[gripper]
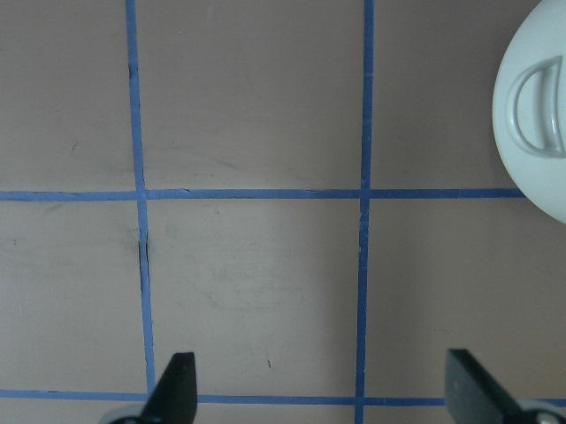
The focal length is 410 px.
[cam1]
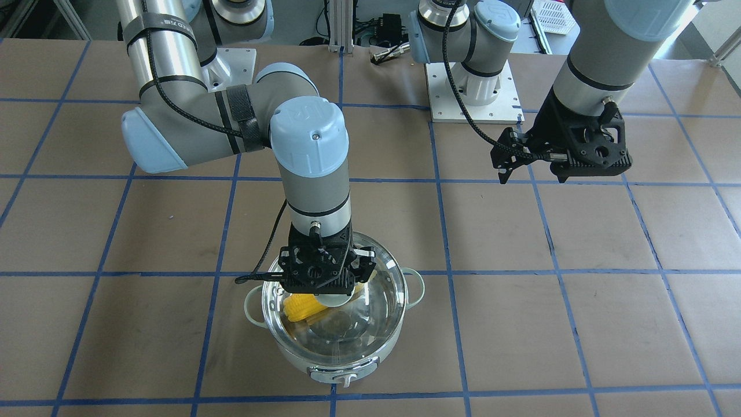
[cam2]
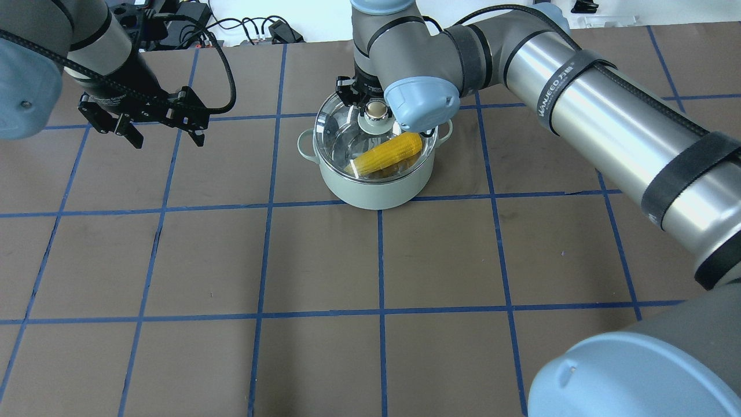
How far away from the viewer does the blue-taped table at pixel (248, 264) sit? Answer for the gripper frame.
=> 0.444 m.
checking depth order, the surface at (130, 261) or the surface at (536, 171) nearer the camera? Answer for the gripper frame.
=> Looks like the surface at (536, 171).
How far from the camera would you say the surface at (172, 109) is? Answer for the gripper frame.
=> The camera is 0.424 m from the surface at (172, 109).
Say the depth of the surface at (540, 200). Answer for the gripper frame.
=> Estimated at 0.349 m.
